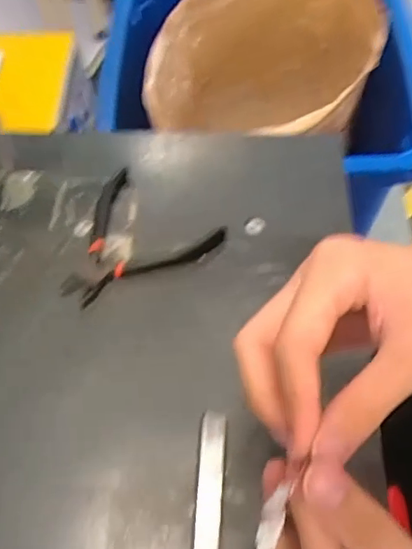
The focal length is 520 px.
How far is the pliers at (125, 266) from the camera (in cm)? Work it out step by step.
Opposite edges: (129, 178), (61, 293)
Actual size across the view: about 9.8 cm
Size in pixels = sqrt((129 - 61)^2 + (293 - 178)^2) = 134 px
Depth = focal length * actual size / size in pixels = 520 * 9.8 / 134 = 38.0 cm
